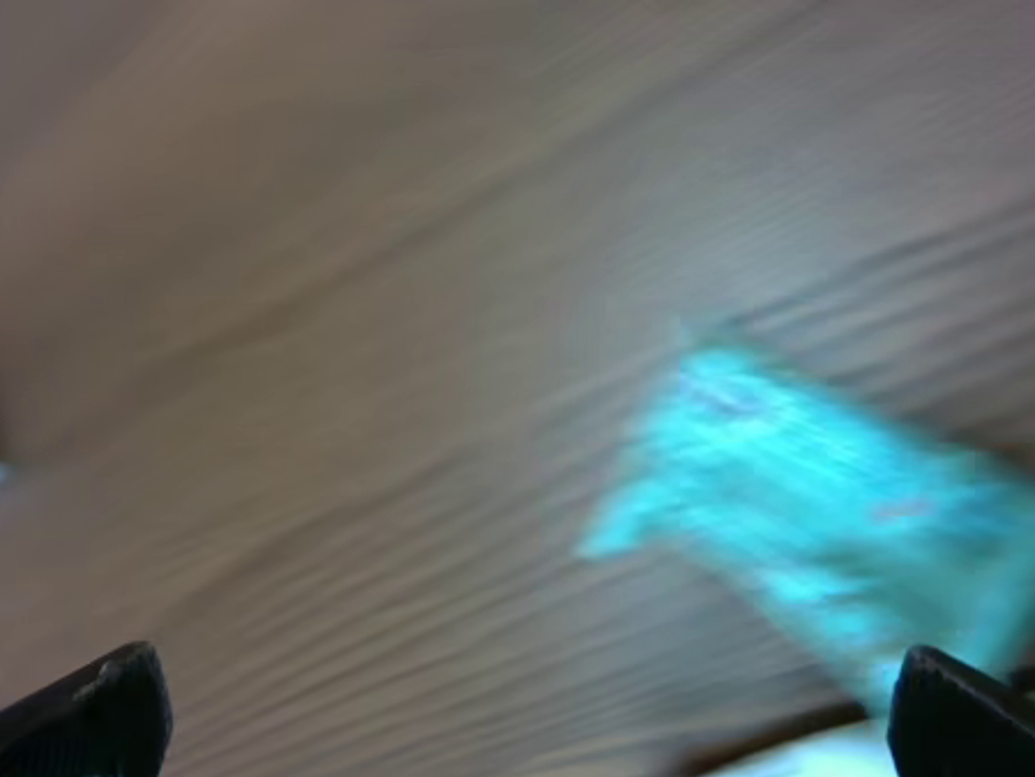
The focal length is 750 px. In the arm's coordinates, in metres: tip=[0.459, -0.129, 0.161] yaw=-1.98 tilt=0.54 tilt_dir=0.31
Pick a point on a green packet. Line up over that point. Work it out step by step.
Green packet: at (893, 545)
Where the gripper would land: (711, 501)
Offset right in the picture ≈ 0.055 m
Offset up in the picture ≈ -0.010 m
Picture right, in the arm's axes = (cos(yaw), sin(yaw)) = (cos(-1.98), sin(-1.98)) = (-0.398, -0.917)
Picture up, in the arm's axes = (-sin(yaw), cos(yaw)) = (0.917, -0.398)
Move = offset right * picture right + offset up * picture up = 0.055 * (-0.398, -0.917) + (-0.010) * (0.917, -0.398) = (-0.031, -0.046) m
Target = tip + move = (0.459, -0.129) + (-0.031, -0.046) = (0.428, -0.175) m
Length of the move = sqrt((-0.031)^2 + (-0.046)^2) = 0.055 m
Already lined up (within 0.02 m)? 0.055 >= 0.02, so no
